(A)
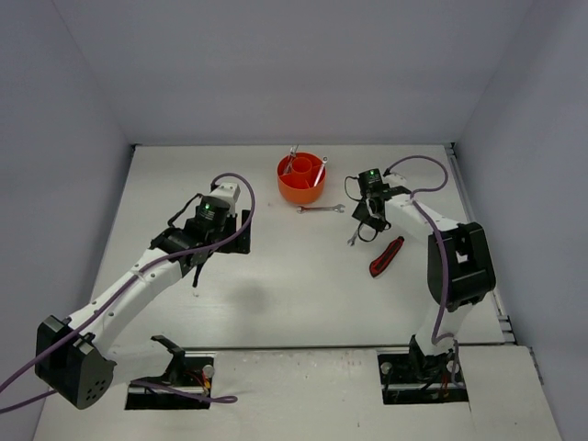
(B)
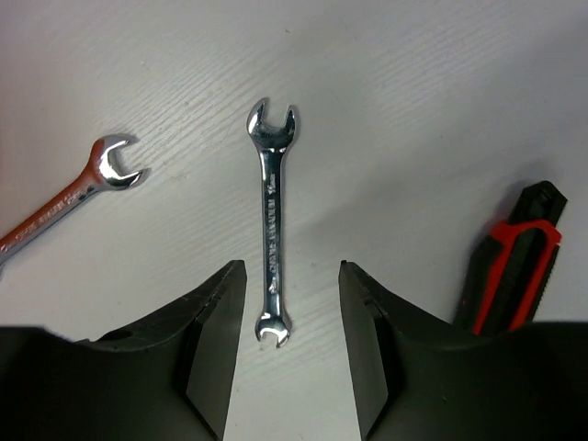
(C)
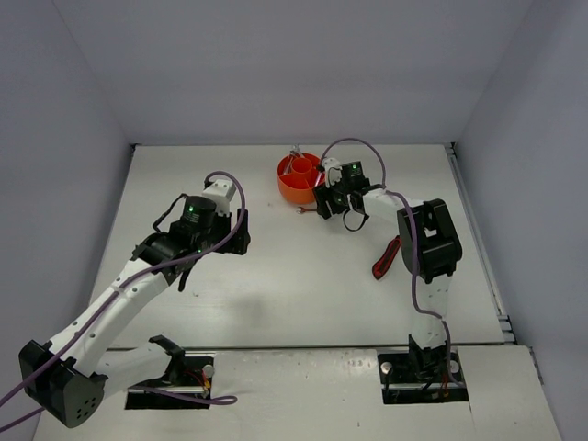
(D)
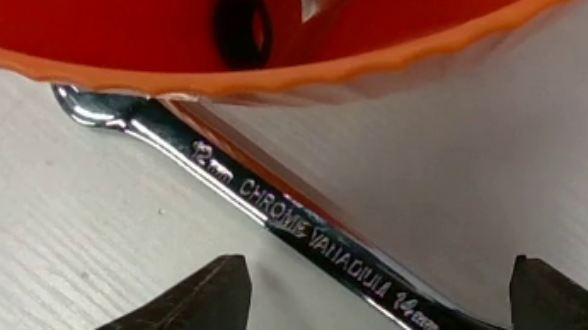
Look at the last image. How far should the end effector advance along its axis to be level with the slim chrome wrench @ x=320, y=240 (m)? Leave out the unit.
0.007

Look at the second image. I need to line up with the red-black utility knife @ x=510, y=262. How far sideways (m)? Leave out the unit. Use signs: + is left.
-0.100

